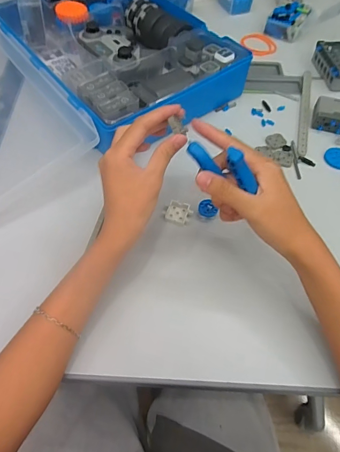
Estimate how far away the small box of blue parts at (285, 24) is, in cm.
66.0
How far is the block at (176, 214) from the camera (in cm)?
44.1
